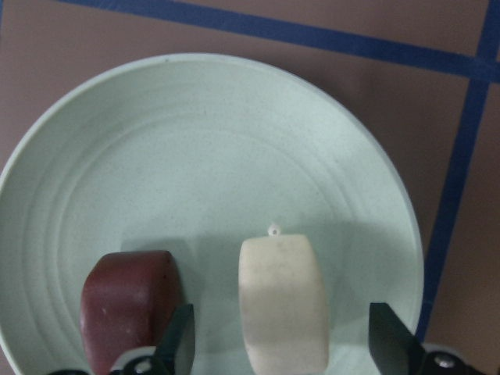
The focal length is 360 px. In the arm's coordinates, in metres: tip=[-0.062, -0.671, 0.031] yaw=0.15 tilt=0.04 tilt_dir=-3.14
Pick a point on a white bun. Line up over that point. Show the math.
White bun: pixel (281, 300)
Spot straight below the gripper: (280, 318)
Error right in the image: about 0.001 m
Error up in the image: about 0.013 m
Image right, in the arm's axes = (cos(yaw), sin(yaw)) = (cos(0.15), sin(0.15)) = (0.989, 0.149)
Image up, in the arm's axes = (-sin(yaw), cos(yaw)) = (-0.149, 0.989)
Move = error right * image right + error up * image up = 0.001 * (0.989, 0.149) + 0.013 * (-0.149, 0.989) = (-0.001, 0.013) m
New position = tip + move = (-0.062, -0.671) + (-0.001, 0.013) = (-0.063, -0.658) m
Length of the move = sqrt((-0.001)^2 + 0.013^2) = 0.013 m
Lined up already (within 0.02 m)? 0.013 < 0.02, so yes
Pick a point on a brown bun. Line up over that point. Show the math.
Brown bun: pixel (129, 300)
Spot straight below the gripper: (280, 318)
Error right in the image: about -0.063 m
Error up in the image: about 0.013 m
Image right, in the arm's axes = (cos(yaw), sin(yaw)) = (cos(0.15), sin(0.15)) = (0.989, 0.149)
Image up, in the arm's axes = (-sin(yaw), cos(yaw)) = (-0.149, 0.989)
Move = error right * image right + error up * image up = -0.063 * (0.989, 0.149) + 0.013 * (-0.149, 0.989) = (-0.064, 0.003) m
New position = tip + move = (-0.062, -0.671) + (-0.064, 0.003) = (-0.126, -0.668) m
Length of the move = sqrt((-0.064)^2 + 0.003^2) = 0.064 m
Lined up already (within 0.02 m)? 0.064 >= 0.02, so no
